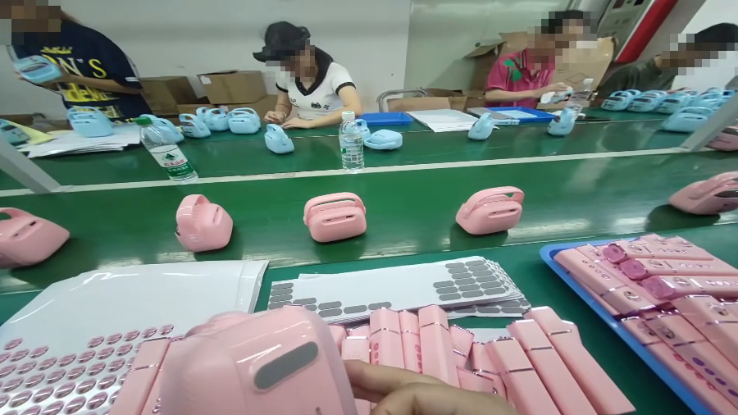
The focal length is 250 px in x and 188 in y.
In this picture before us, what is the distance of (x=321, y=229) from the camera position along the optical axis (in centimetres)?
45.8

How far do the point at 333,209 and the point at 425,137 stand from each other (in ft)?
2.261

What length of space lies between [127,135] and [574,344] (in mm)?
1593

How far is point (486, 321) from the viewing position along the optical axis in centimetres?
35.6

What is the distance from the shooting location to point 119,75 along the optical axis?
110.6 centimetres

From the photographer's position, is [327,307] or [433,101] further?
[433,101]

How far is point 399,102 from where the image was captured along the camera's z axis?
1.997m

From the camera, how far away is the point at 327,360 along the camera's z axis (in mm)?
128

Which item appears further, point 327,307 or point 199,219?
point 199,219

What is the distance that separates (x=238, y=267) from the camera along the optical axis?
410 mm

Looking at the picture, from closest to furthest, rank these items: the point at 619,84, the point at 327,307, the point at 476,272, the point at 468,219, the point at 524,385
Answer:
1. the point at 524,385
2. the point at 327,307
3. the point at 476,272
4. the point at 468,219
5. the point at 619,84

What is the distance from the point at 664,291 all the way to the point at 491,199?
259mm

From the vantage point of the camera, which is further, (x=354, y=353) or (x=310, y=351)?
(x=354, y=353)

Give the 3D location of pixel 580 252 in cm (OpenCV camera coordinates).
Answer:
(32.5, 9.1, 39.5)

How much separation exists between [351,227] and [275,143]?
59.9cm

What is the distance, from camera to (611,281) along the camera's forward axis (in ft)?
1.155

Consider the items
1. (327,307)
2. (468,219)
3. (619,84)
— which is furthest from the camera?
(619,84)

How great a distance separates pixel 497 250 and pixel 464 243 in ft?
0.204

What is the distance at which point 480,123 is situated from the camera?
3.157 ft

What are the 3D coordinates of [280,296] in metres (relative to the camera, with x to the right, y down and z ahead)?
(-0.125, 0.166, 0.359)

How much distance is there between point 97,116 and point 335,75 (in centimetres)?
102.1

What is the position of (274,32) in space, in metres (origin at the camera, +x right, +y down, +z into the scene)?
(-0.369, -0.898, 0.977)

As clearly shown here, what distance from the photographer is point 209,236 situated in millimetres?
444
